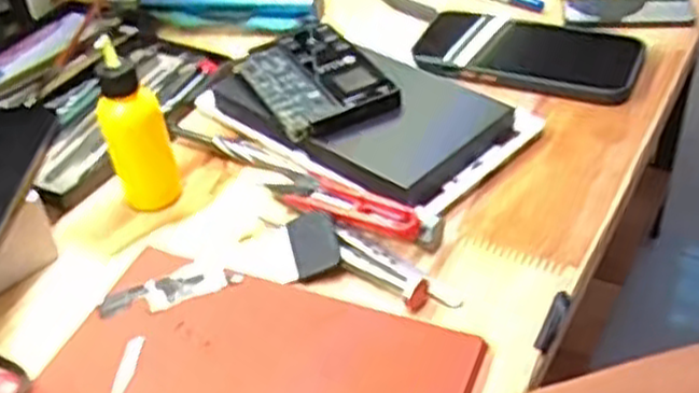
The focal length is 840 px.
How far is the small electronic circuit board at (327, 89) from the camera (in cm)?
54.1
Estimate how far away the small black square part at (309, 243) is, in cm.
45.4
